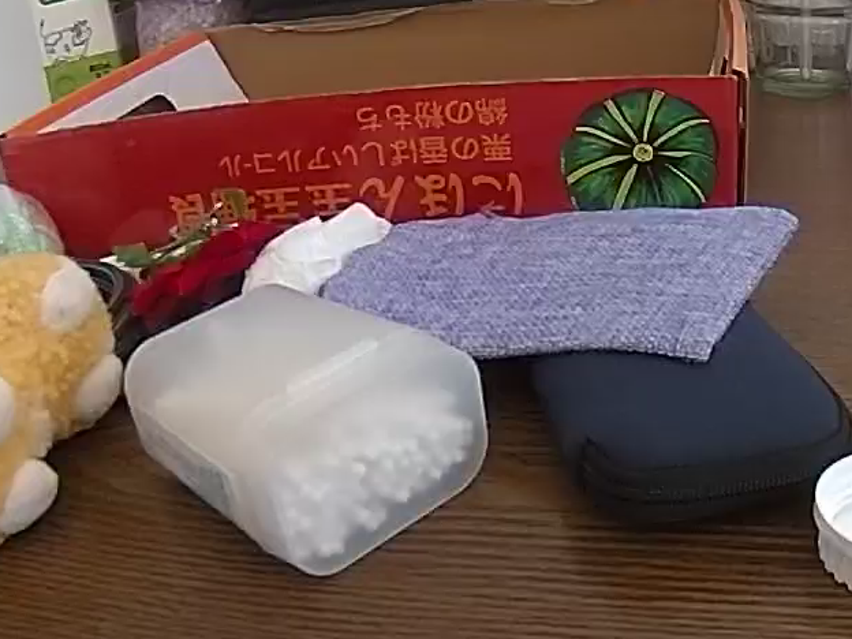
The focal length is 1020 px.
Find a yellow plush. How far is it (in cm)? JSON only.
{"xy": [7, 365], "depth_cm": 26.3}
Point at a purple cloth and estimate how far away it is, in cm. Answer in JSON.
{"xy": [598, 279], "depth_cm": 29.5}
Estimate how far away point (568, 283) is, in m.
0.300
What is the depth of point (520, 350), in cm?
27.9
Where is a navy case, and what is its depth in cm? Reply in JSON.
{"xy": [660, 438], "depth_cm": 23.7}
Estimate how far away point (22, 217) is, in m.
0.388
